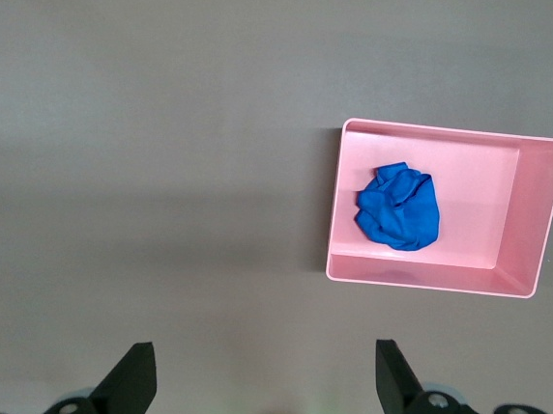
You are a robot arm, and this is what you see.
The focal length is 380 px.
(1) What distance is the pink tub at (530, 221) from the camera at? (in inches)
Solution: 22.5 in.
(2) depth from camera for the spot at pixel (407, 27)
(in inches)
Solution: 23.0 in.
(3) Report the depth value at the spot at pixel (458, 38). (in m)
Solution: 0.581 m.
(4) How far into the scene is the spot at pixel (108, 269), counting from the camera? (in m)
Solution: 0.695 m.
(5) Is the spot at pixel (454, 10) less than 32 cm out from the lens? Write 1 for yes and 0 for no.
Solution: 0
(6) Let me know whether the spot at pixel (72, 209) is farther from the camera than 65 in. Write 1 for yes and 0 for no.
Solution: 0
